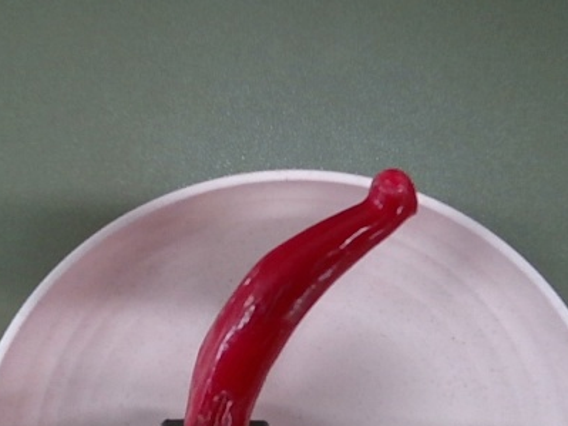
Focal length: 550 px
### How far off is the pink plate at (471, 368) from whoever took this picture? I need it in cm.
18.0 cm

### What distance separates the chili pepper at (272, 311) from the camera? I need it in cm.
13.2 cm

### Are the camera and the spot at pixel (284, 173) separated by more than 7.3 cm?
Yes

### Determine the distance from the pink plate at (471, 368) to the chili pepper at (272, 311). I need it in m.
0.084 m

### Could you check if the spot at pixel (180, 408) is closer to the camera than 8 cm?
No

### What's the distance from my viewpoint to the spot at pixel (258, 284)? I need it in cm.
13.2 cm

